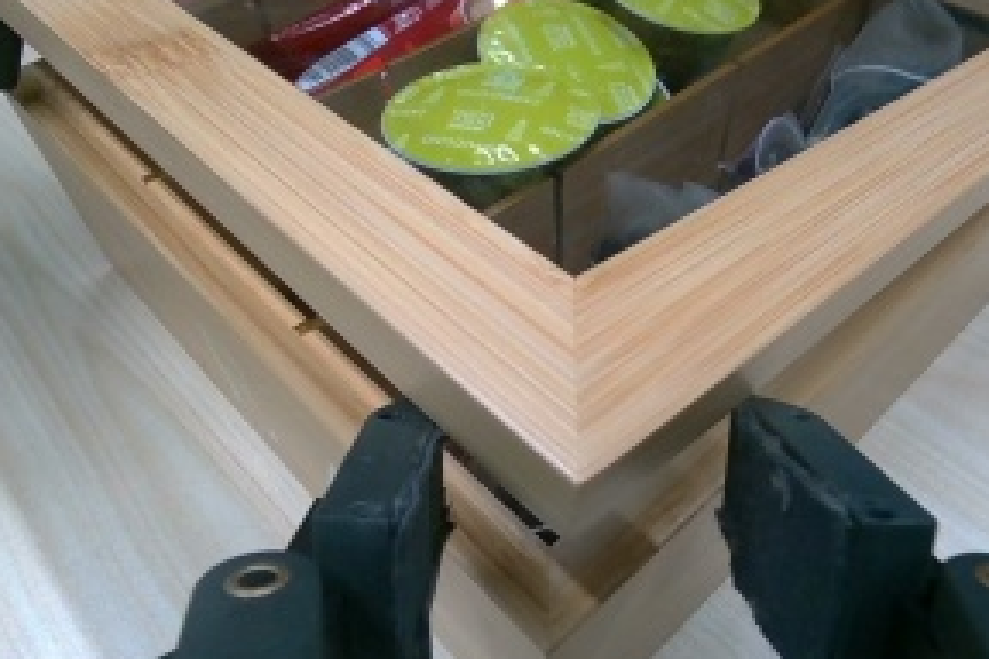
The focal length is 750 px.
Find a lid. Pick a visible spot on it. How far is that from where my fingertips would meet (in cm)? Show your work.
Where the fingertips would meet: at (579, 444), depth ≈ 11.2 cm
Lid: at (482, 118), depth ≈ 17.9 cm
Ahead = object depth - fingertip depth = 17.9 - 11.2 = 6.7 cm
Right of the fingertips ≈ -1.8 cm
Down from the fingertips ≈ -7.4 cm
Straight-line distance = √(ahead² + right² + down²) = √(6.7² + (-1.8)² + (-7.4)²) = 10.1 cm
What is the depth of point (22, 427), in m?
0.230
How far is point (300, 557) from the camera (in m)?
0.068
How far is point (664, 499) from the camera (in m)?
0.107
